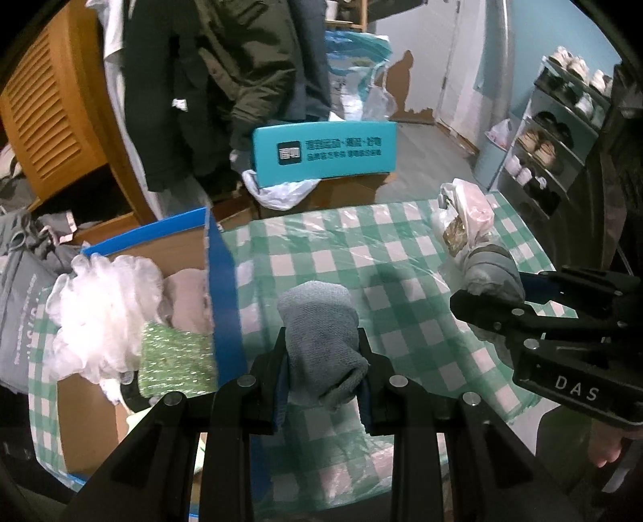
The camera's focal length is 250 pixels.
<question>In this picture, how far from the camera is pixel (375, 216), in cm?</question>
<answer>About 38.9 cm</answer>
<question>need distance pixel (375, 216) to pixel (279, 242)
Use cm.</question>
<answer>About 16.2 cm</answer>
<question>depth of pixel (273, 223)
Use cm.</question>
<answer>About 36.2 cm</answer>
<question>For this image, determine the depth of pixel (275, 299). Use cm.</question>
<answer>About 29.5 cm</answer>
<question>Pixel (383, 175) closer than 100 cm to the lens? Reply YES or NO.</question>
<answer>YES</answer>
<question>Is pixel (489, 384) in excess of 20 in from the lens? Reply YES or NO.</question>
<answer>NO</answer>
